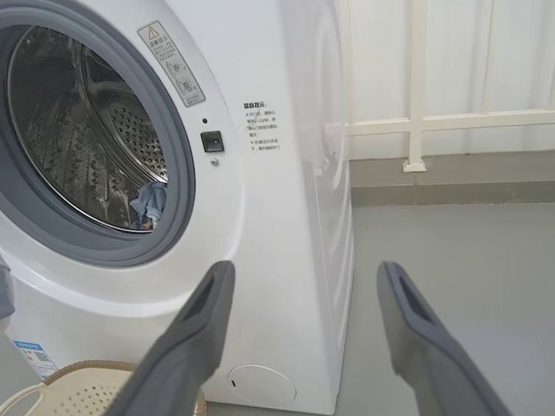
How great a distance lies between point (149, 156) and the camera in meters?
0.81

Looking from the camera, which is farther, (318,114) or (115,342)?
(115,342)

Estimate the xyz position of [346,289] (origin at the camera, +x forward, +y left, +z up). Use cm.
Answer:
(68.8, -13.3, -15.7)

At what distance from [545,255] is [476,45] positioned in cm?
57.9

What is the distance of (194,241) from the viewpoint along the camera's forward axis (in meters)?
0.44

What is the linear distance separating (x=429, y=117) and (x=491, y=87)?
18.2 centimetres

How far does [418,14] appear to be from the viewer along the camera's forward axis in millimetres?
900

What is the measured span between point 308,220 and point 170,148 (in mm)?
163

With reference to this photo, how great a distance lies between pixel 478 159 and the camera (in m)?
1.11

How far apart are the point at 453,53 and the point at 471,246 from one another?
0.54 m

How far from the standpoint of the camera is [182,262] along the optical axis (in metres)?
0.47

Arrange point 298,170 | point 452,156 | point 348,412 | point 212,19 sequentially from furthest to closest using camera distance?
point 452,156, point 348,412, point 298,170, point 212,19

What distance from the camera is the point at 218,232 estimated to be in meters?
0.42

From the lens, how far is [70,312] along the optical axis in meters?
0.54

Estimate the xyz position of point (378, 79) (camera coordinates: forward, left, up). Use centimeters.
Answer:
(103.3, -29.1, 37.1)

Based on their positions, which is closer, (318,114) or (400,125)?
(318,114)

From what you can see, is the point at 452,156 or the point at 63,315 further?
the point at 452,156

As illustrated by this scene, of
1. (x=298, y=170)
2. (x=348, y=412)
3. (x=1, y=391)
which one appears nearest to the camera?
(x=298, y=170)

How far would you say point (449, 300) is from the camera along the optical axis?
705mm

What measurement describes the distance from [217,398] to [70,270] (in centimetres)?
29.9

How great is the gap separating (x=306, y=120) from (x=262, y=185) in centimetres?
7.7

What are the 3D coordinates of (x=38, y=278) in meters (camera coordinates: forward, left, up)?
(0.539, 0.354, -0.105)

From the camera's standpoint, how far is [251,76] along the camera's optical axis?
31.2 cm
